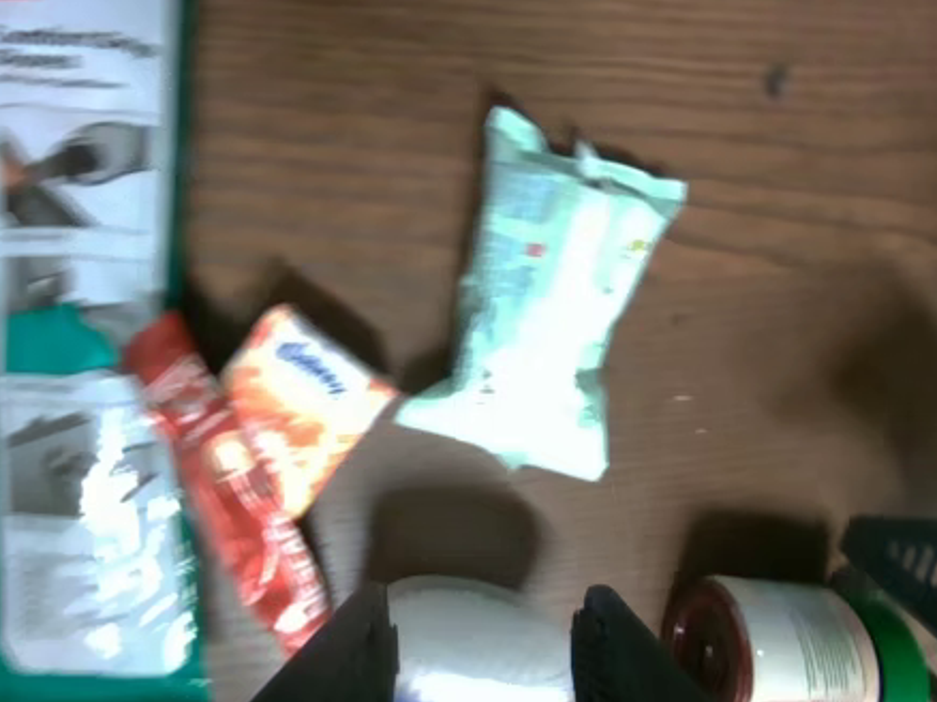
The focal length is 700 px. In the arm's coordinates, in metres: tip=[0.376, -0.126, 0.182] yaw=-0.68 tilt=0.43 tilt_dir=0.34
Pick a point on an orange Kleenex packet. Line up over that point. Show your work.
Orange Kleenex packet: at (309, 397)
Going straight down, the gripper lands at: (371, 426)
Gap right in the image ≈ -0.021 m
Gap up in the image ≈ 0.012 m
Image right, in the arm's axes = (cos(yaw), sin(yaw)) = (cos(-0.68), sin(-0.68)) = (0.778, -0.629)
Image up, in the arm's axes = (-sin(yaw), cos(yaw)) = (0.629, 0.778)
Move = gap right × image right + gap up × image up = -0.021 × (0.778, -0.629) + 0.012 × (0.629, 0.778) = (-0.009, 0.023) m
Goal = tip + move = (0.376, -0.126) + (-0.009, 0.023) = (0.367, -0.103) m
Length of the move = √((-0.009)² + 0.023²) = 0.025 m
Lined up before the move (within 0.02 m)? 0.025 ≥ 0.02, so no
